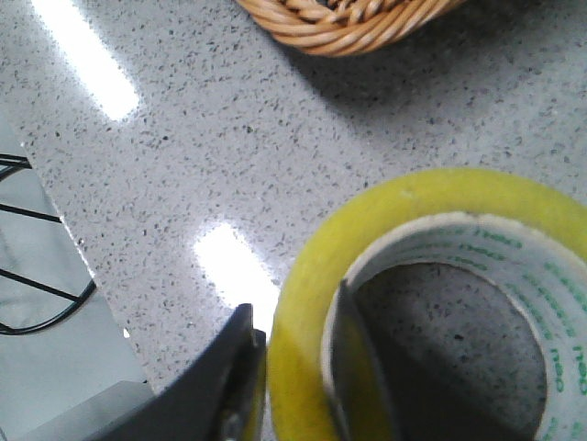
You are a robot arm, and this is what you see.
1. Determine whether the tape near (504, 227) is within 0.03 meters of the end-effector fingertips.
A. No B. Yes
A
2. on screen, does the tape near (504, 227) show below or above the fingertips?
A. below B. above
B
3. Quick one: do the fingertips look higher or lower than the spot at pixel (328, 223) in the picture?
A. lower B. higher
A
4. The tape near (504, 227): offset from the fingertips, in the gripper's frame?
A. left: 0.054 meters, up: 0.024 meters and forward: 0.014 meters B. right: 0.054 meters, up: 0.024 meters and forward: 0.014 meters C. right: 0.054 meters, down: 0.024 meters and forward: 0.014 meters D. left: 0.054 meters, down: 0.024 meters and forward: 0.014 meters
B
